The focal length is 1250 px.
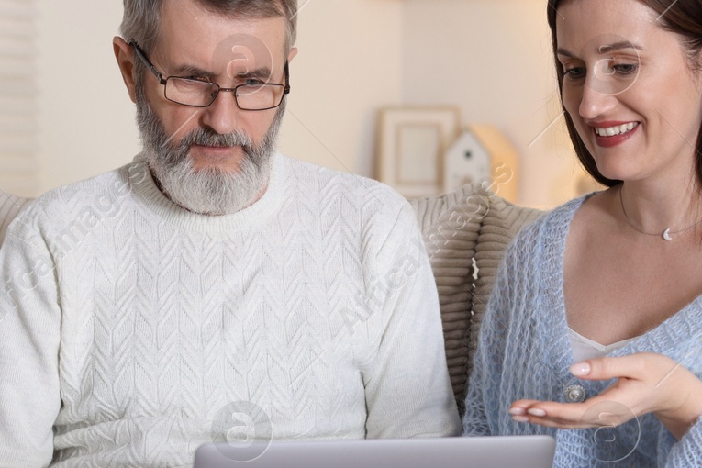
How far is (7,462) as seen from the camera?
1511 mm

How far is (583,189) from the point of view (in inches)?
133

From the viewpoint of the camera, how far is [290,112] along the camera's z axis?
3432 mm

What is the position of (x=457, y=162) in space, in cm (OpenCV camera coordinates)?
(31, -20, 358)

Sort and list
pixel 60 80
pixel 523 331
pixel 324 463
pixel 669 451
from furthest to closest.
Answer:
pixel 60 80 → pixel 523 331 → pixel 669 451 → pixel 324 463

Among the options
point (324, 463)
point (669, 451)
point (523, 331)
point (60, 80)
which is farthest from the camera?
point (60, 80)

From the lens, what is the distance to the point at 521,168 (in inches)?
142

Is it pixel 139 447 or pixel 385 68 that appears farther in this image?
pixel 385 68

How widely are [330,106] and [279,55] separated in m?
2.04

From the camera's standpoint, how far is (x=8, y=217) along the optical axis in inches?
72.9

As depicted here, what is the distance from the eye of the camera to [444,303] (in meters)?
1.78

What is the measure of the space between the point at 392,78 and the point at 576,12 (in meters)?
2.45

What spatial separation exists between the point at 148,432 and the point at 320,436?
0.21 metres

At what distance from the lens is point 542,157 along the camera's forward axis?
3589 mm

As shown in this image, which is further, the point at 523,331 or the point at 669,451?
the point at 523,331

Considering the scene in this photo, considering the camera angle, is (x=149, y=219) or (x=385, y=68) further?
(x=385, y=68)

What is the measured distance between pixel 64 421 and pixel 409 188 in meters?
2.22

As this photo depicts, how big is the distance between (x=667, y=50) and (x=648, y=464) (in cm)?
46

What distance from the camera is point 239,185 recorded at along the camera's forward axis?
1.56m

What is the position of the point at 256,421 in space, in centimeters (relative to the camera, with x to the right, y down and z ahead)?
(-11, 23, 153)

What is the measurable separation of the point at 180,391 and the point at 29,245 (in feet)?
0.86

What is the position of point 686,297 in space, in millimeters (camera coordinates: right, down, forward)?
(376, 71, 1378)

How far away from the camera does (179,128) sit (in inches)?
60.9
